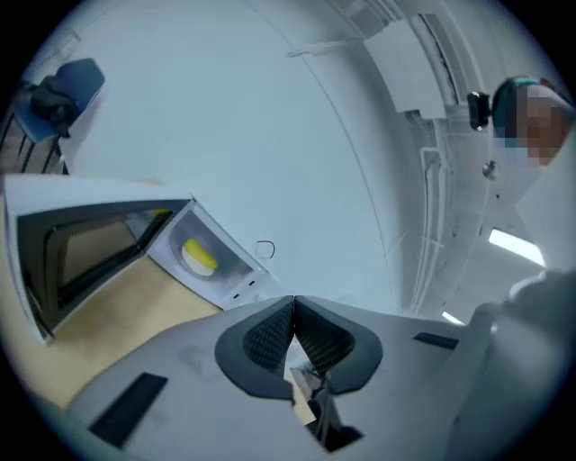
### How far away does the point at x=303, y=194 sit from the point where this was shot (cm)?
98.2 cm

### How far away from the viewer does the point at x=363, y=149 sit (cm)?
106.8 cm

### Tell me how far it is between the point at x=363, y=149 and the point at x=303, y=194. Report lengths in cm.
76.4 cm

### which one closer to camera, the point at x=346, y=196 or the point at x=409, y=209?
the point at x=346, y=196

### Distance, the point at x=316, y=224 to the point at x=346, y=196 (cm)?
38.0 cm

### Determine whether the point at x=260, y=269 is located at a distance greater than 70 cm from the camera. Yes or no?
no

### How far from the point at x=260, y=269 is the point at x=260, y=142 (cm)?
75.6 cm

